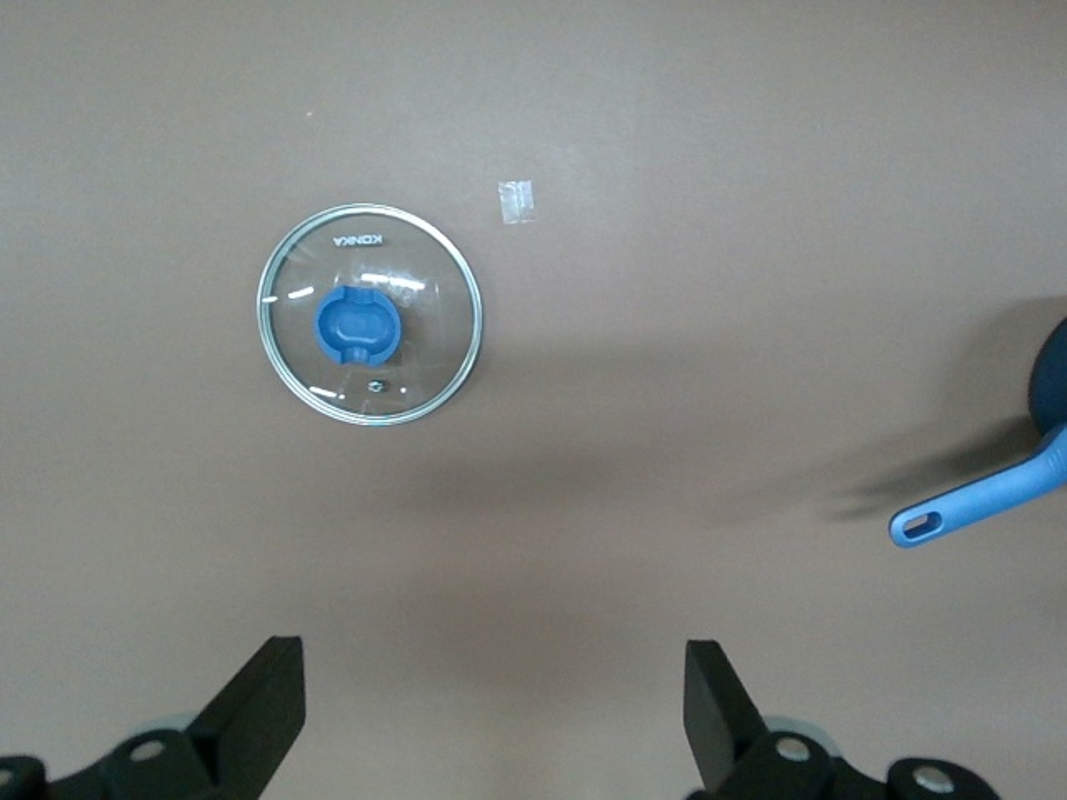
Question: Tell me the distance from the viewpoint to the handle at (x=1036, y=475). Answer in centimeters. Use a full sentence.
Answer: Along the camera's viewing axis, the handle at (x=1036, y=475) is 45.4 cm out.

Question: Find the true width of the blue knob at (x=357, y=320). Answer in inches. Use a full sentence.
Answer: The blue knob at (x=357, y=320) has a width of 2.3 in.

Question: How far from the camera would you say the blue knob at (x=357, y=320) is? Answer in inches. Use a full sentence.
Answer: Along the camera's viewing axis, the blue knob at (x=357, y=320) is 17.9 in out.

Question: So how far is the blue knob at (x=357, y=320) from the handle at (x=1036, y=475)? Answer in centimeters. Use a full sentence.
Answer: Taking depth into account, the blue knob at (x=357, y=320) and the handle at (x=1036, y=475) are 49.3 cm apart.

